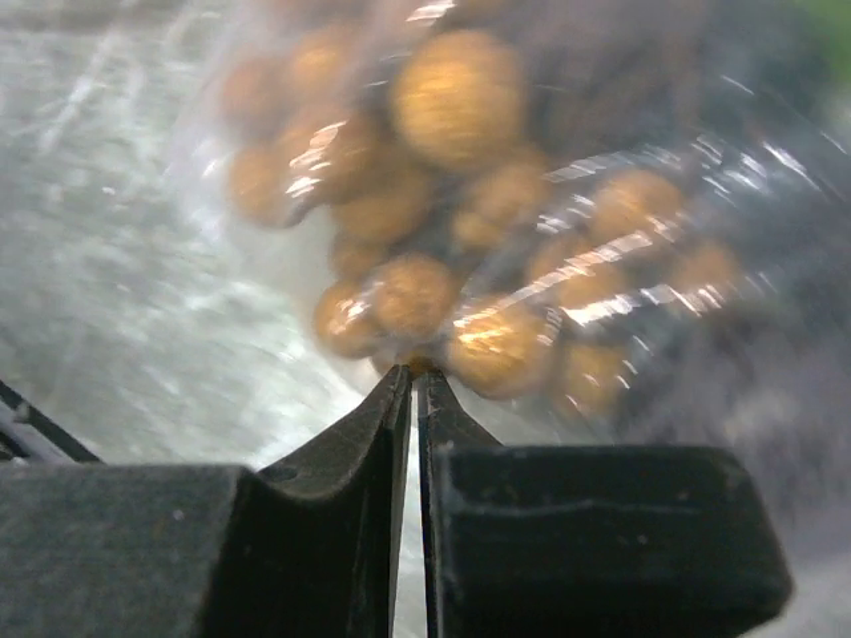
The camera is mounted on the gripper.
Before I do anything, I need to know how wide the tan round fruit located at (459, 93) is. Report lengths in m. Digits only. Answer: 0.037
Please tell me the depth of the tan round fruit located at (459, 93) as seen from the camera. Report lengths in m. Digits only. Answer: 0.140
